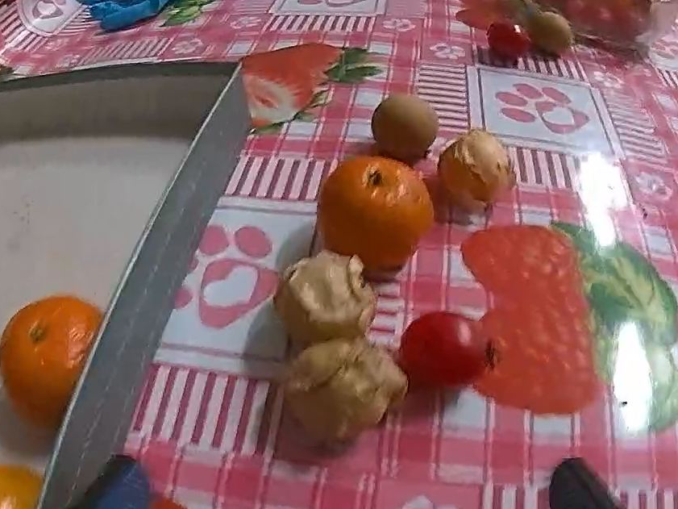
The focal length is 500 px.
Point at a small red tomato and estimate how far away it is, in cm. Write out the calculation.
Location: (443, 347)
Endpoints: (399, 349), (488, 349)
Size in pixels = 488 − 399 = 89 px
True size ≈ 2.5 cm
Depth = focal length × true size ÷ size in pixels = 500 × 2.5 ÷ 89 = 14.0 cm
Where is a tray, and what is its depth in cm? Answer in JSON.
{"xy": [85, 183], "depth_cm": 19.2}
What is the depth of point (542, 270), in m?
0.167
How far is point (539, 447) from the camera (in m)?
0.134
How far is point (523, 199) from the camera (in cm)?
18.5
